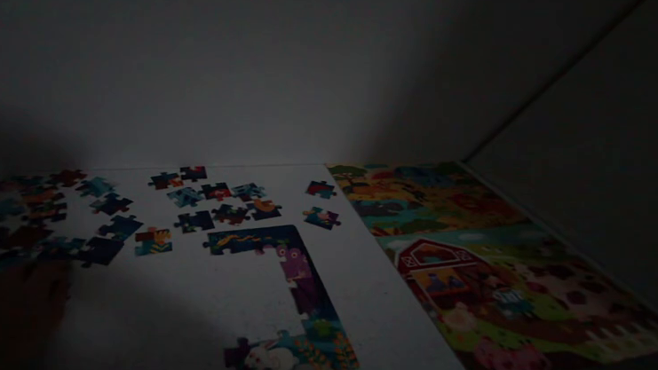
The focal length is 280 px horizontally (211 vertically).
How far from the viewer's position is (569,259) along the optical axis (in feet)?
1.750

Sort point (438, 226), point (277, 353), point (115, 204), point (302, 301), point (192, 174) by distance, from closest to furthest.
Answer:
1. point (277, 353)
2. point (302, 301)
3. point (115, 204)
4. point (192, 174)
5. point (438, 226)

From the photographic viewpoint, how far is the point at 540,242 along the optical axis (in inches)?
21.73

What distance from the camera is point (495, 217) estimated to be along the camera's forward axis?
588 mm

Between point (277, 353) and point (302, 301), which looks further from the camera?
point (302, 301)

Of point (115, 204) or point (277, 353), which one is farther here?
point (115, 204)

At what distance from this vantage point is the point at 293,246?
389 millimetres

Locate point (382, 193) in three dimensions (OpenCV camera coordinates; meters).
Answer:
(0.092, 0.021, 0.555)

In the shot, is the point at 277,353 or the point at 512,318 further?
the point at 512,318

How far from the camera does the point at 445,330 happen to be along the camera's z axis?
0.352 meters

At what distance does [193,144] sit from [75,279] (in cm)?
33.9

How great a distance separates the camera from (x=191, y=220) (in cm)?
37.7

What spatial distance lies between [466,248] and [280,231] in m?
0.290

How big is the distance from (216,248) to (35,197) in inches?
12.10

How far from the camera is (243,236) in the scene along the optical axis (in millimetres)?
378

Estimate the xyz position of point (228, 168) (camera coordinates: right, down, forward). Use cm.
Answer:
(-19.0, -4.4, 50.2)

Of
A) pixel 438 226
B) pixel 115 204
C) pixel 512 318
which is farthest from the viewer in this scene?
pixel 438 226

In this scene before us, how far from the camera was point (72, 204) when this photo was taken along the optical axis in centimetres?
33.9

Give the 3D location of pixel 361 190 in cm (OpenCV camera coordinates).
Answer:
(5.5, 1.3, 54.6)

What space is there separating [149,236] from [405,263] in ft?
1.192

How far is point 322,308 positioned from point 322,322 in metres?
0.018

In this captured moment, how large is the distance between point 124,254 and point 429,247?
1.433 ft

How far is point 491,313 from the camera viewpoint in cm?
39.4
